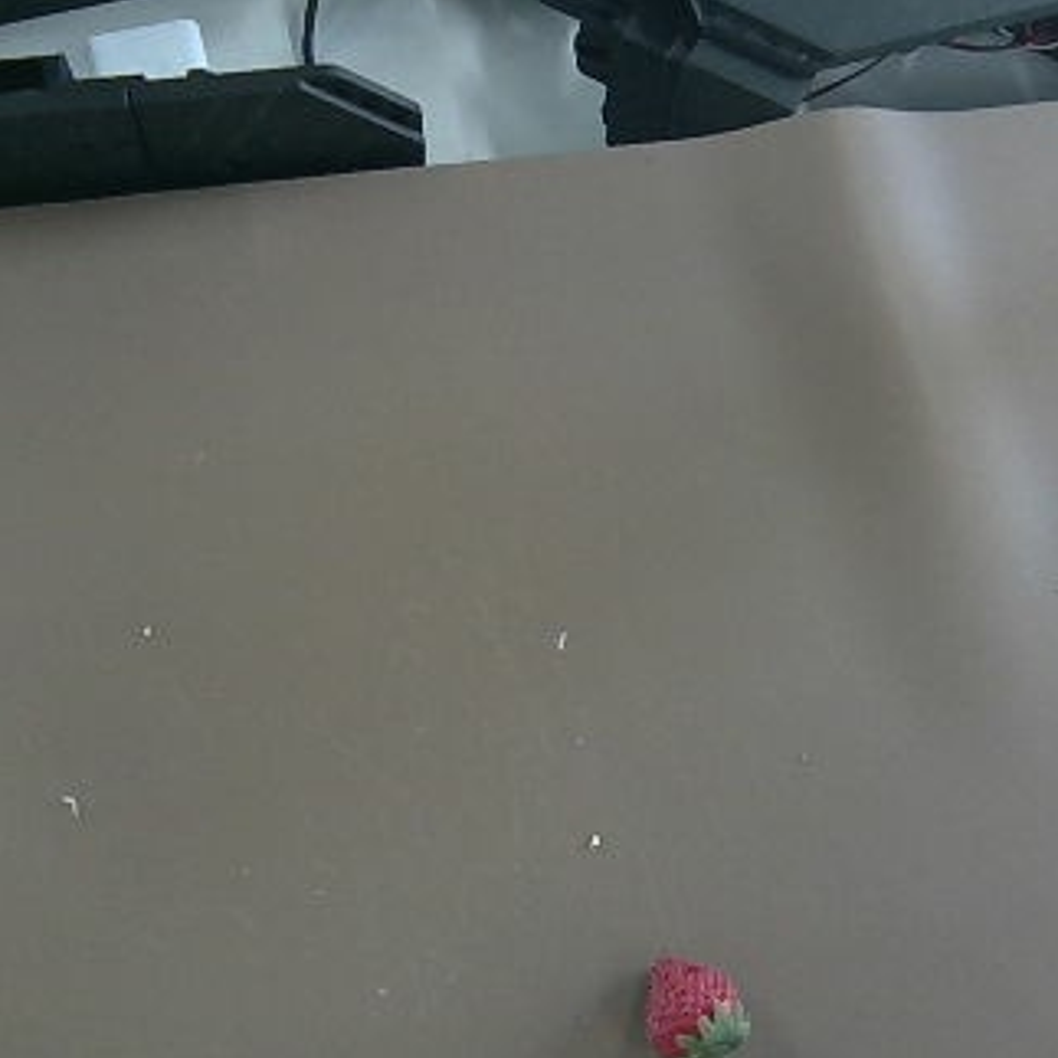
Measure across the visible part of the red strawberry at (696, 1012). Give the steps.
Actual size ≈ 3.2 cm
Opposite edges: (646, 1012), (745, 1012)
Size in pixels = 745 − 646 = 99 px
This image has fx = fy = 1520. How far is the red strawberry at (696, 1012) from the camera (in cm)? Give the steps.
Distance = focal length × actual size ÷ size in pixels = 1520 × 3.2 ÷ 99 = 49.1 cm
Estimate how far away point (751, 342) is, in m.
0.60
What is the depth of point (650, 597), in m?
0.56
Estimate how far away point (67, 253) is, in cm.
58.8
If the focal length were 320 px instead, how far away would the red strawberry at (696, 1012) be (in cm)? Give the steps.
Distance = focal length × actual size ÷ size in pixels = 320 × 3.2 ÷ 99 = 10.3 cm
